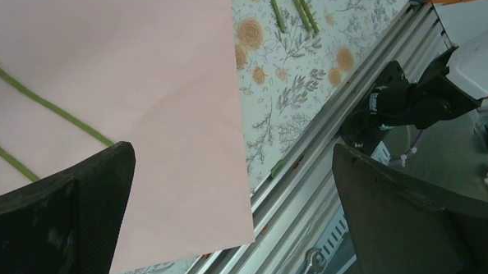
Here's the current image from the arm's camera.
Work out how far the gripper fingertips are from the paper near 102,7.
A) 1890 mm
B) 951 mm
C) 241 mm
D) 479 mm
C
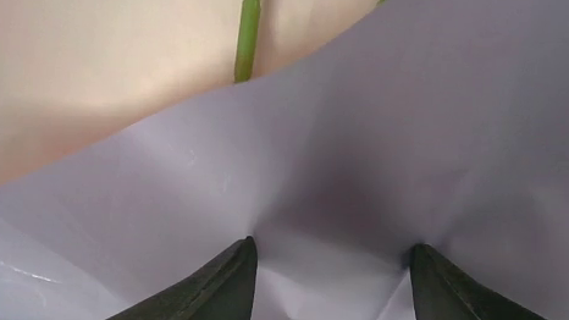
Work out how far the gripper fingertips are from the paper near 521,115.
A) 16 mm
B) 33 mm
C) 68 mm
C
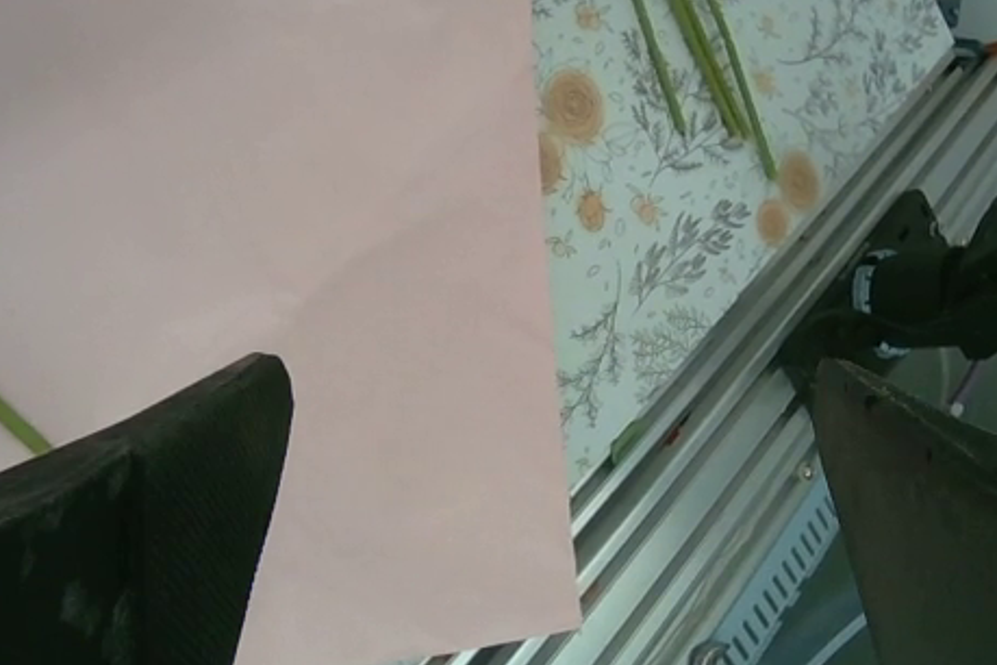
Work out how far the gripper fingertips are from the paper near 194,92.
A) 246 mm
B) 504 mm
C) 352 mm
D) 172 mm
A
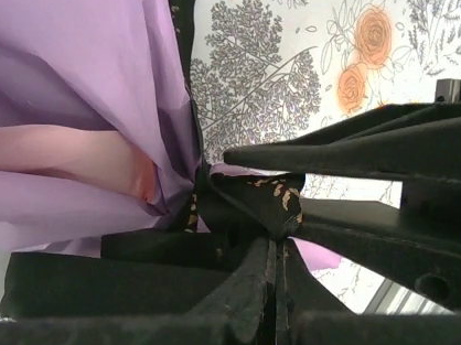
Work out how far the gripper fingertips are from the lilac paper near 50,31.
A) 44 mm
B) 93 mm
B
